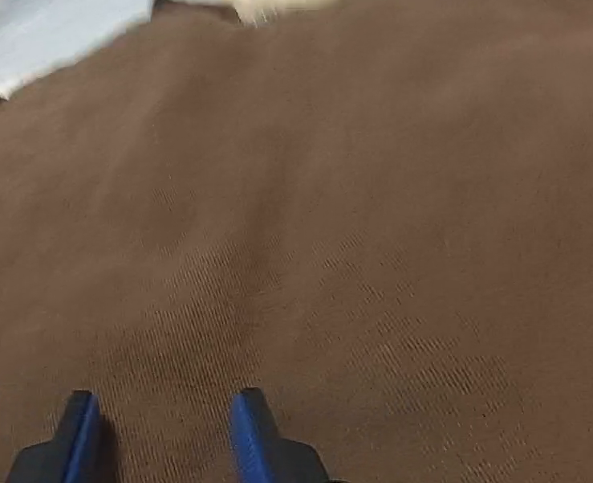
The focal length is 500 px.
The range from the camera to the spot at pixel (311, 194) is 6.5 in.
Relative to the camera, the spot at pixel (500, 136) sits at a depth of 6.3 in.
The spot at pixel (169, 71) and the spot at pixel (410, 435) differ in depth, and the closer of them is the spot at pixel (410, 435).
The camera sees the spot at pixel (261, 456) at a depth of 3.5 in.
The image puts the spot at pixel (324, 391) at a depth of 4.7 in.
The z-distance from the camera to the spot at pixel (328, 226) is 6.1 in.
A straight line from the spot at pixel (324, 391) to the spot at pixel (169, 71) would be 7.4 in long.
